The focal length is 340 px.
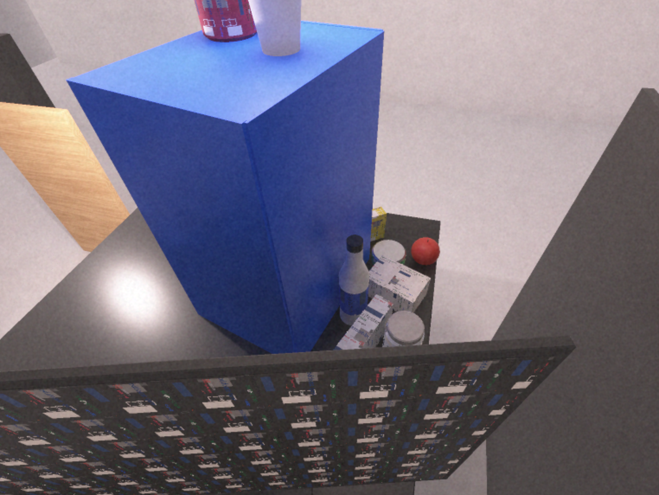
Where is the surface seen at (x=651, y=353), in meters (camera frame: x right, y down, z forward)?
(0.472, 0.156, 0.498)

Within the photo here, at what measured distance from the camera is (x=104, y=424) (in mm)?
256

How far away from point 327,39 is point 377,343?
0.553 metres

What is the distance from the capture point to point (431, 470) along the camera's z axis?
1.385 feet

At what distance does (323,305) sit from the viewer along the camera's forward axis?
0.684 meters

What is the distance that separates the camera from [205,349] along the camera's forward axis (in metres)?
0.721

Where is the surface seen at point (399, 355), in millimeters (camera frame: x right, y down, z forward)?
(42, 65, 204)

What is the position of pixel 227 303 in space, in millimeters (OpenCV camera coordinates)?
(-191, 106, 644)

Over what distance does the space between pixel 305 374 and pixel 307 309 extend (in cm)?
40.6

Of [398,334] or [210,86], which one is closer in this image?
[210,86]

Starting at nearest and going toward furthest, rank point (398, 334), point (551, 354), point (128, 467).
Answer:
1. point (551, 354)
2. point (128, 467)
3. point (398, 334)

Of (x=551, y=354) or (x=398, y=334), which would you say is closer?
(x=551, y=354)

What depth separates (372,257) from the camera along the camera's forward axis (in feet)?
2.814

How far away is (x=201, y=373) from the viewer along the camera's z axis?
0.672 feet

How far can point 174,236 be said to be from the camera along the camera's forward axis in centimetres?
56.6

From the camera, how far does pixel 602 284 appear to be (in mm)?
653

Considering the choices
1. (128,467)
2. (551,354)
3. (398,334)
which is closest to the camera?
(551,354)

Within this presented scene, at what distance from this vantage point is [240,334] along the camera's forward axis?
28.59 inches

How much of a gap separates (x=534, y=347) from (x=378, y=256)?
0.637 meters

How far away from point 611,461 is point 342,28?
0.802 meters

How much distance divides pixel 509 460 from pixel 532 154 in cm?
212.5

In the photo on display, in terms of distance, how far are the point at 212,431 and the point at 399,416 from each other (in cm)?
15.3
